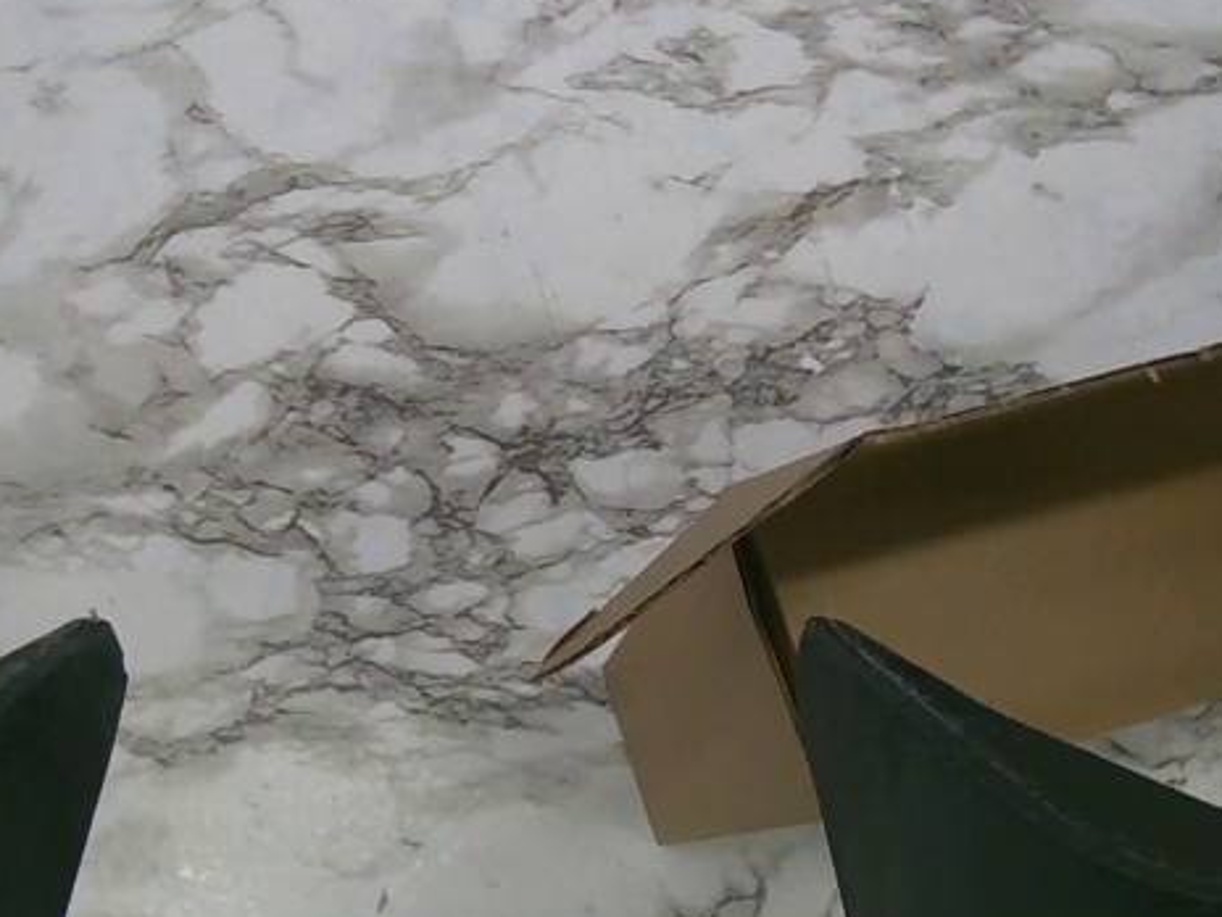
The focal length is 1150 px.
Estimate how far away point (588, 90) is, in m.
0.46
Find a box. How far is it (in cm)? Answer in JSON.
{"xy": [1131, 541], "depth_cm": 20.6}
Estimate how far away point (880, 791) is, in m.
0.12
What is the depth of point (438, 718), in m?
0.38
